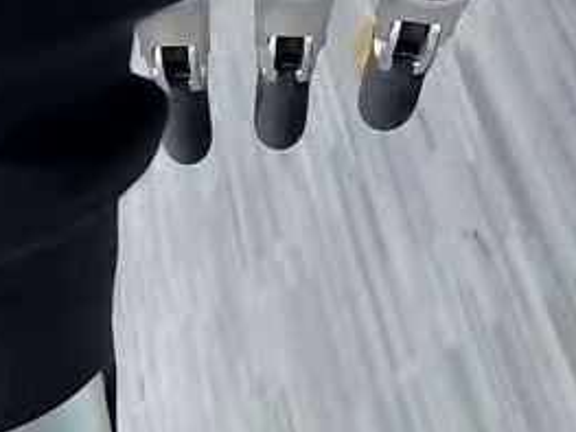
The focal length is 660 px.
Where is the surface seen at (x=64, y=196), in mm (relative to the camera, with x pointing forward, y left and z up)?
(54, 18, 2)

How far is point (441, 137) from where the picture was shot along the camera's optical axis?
3.857ft

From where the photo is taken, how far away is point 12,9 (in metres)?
0.04

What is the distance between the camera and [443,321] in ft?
3.85

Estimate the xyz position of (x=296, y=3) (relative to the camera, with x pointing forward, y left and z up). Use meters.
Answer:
(0.154, -0.002, 0.048)

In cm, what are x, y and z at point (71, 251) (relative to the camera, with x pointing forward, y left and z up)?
(5.8, 1.9, -0.3)

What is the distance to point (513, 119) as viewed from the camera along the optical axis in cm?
101.3

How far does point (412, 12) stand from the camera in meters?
0.14

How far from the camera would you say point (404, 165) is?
1279 millimetres

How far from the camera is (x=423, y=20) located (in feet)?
0.47

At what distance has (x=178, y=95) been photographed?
15.8 cm

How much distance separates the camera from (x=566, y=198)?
92.4 cm
